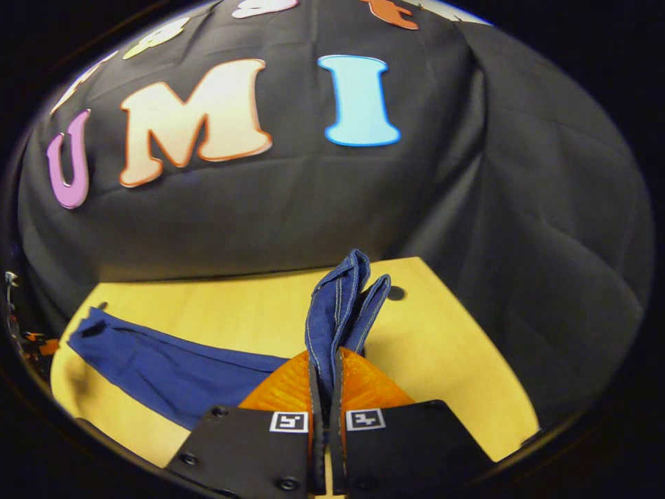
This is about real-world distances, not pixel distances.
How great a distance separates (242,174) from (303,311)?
0.358 metres

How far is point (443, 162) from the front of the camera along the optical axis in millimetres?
494

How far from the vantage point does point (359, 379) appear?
0.297 feet

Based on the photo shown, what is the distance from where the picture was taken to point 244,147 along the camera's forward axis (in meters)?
0.383

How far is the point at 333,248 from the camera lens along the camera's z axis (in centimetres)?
55.3

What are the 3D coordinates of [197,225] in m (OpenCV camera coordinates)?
(-0.304, -0.064, 0.432)

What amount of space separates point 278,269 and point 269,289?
0.062 m

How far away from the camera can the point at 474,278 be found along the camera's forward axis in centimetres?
64.4

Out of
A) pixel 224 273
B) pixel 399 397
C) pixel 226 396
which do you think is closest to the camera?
pixel 399 397

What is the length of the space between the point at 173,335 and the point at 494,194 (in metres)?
0.919

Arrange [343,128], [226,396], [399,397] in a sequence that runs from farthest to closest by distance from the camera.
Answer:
[343,128]
[226,396]
[399,397]

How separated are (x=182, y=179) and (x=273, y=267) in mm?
329

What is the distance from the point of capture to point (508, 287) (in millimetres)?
511

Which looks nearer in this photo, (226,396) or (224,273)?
(226,396)

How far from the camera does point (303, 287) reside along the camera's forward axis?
1.778ft

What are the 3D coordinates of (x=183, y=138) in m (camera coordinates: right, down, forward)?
(-0.307, -0.268, 0.328)

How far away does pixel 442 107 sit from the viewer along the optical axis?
1.350 feet

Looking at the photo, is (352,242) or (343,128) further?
(352,242)

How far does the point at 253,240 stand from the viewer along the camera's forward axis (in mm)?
490

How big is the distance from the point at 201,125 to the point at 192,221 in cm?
24.5

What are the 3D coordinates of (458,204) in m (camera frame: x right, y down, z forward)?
(0.365, -0.151, 0.559)

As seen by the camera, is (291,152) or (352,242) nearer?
(291,152)

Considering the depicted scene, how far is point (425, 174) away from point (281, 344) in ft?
1.802
